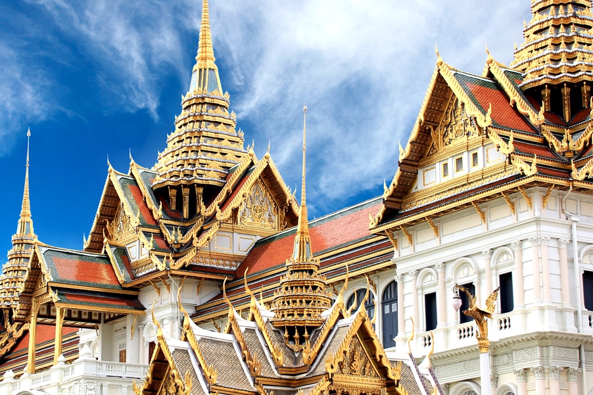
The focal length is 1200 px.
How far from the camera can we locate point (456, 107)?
1311 inches

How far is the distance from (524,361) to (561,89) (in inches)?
339

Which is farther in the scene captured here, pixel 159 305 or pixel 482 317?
pixel 159 305

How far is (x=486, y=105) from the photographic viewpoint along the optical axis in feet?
107

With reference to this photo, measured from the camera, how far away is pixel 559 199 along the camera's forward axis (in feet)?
99.3

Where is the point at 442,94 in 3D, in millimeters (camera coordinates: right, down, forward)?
(4061, -2867, 33788)

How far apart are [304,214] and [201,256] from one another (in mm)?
23466

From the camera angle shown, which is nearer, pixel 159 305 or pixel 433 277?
pixel 433 277

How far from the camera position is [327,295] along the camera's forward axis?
803 inches

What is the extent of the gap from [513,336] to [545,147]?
17.3 ft

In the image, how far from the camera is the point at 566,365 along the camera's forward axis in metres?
29.2

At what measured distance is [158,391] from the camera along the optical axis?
18.5 metres

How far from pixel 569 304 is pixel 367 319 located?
1208 centimetres

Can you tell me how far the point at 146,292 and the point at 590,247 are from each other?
65.1 feet

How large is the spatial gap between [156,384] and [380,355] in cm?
349

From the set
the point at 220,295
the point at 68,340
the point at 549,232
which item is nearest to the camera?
the point at 549,232

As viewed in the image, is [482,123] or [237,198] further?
[237,198]

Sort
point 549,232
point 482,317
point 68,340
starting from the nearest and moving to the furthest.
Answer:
point 482,317, point 549,232, point 68,340

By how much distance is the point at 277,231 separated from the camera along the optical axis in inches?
1858

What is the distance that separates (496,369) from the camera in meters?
30.2

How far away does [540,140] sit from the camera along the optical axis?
3170cm

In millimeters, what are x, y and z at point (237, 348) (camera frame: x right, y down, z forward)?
(-927, 2375, 18928)

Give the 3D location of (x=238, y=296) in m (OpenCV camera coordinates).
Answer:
(-2.02, 3.42, 41.70)
